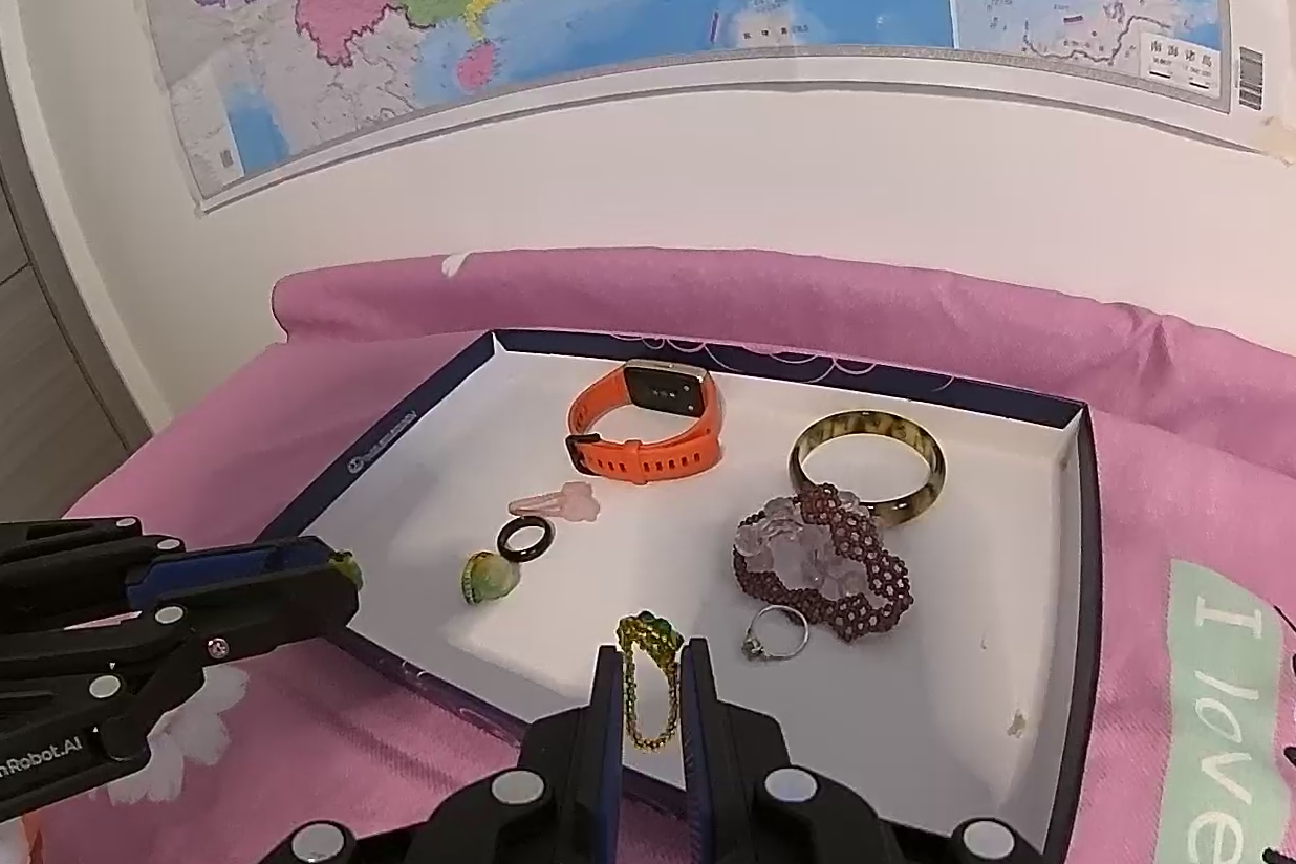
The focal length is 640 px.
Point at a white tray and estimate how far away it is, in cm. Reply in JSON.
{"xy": [954, 715], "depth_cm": 16.3}
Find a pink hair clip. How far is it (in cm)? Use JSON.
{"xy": [576, 502], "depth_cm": 25.2}
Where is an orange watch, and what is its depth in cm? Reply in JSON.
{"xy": [674, 389], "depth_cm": 28.2}
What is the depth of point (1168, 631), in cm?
15.8
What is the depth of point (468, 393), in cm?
32.9
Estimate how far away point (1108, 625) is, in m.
0.169
